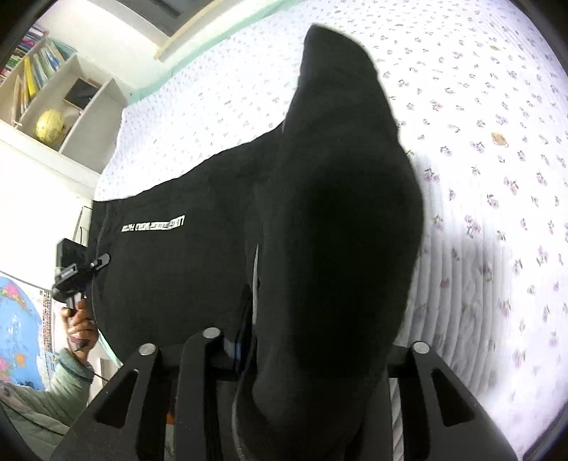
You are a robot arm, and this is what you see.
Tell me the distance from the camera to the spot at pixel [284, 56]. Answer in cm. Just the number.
31.1
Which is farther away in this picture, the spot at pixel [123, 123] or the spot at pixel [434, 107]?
spot at pixel [123, 123]
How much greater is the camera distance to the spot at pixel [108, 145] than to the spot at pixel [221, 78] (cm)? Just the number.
43.9
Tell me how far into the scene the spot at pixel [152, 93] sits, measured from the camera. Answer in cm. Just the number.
71.1
